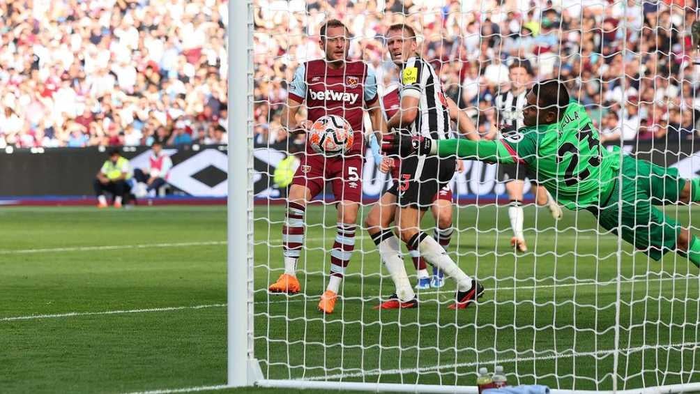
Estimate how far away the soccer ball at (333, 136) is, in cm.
1662.5
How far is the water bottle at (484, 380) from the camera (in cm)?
938.3
